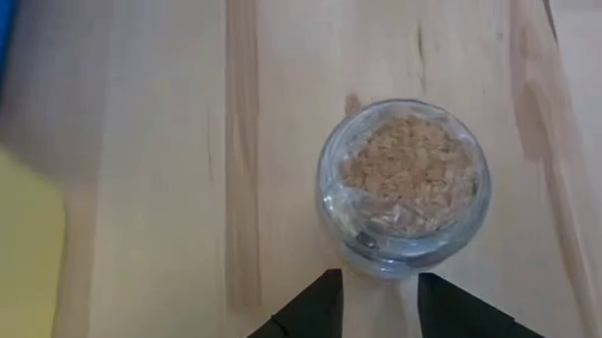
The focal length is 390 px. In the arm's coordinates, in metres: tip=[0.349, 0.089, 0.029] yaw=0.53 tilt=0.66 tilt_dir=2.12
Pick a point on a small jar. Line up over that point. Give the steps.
Small jar: at (389, 253)
Spot straight below the gripper: (378, 295)
Error right in the image ≈ 0.002 m
Error up in the image ≈ 0.008 m
Image right, in the arm's axes = (cos(yaw), sin(yaw)) = (cos(0.53), sin(0.53)) = (0.863, 0.506)
Image up, in the arm's axes = (-sin(yaw), cos(yaw)) = (-0.506, 0.863)
Move = error right × image right + error up × image up = 0.002 × (0.863, 0.506) + 0.008 × (-0.506, 0.863) = (-0.002, 0.008) m
Target = tip + move = (0.349, 0.089) + (-0.002, 0.008) = (0.347, 0.097) m
Distance to move = √((-0.002)² + 0.008²) = 0.008 m
Already lined up (within 0.02 m)? 0.008 < 0.02, so yes
